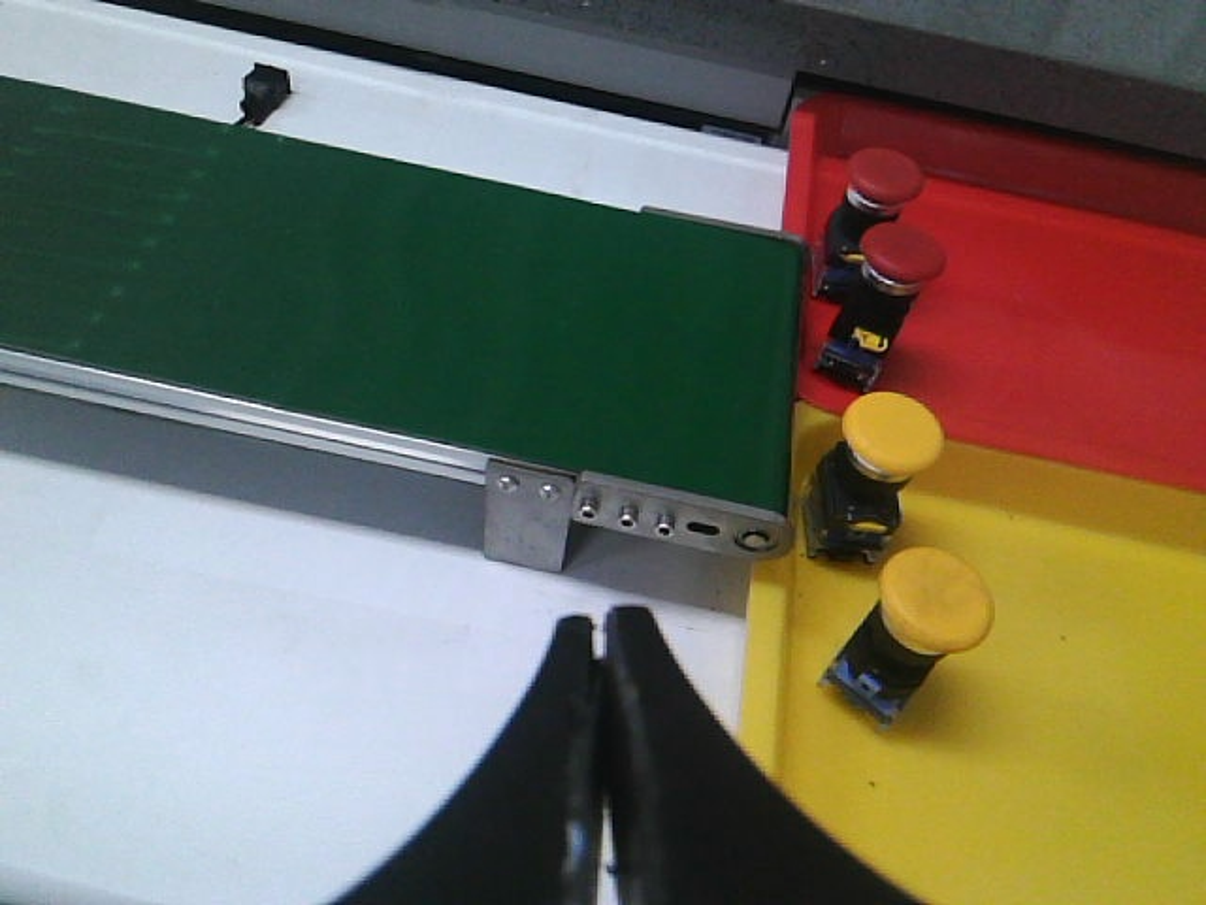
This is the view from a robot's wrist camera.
For a person standing where the camera is and facing the same way, which hand, right or left, is farther from the yellow button at 935,602? Left
If the camera swivels sideways, in which direction, right or left, is the bright yellow plastic tray at 1037,777 lost before it is ever centred? Left
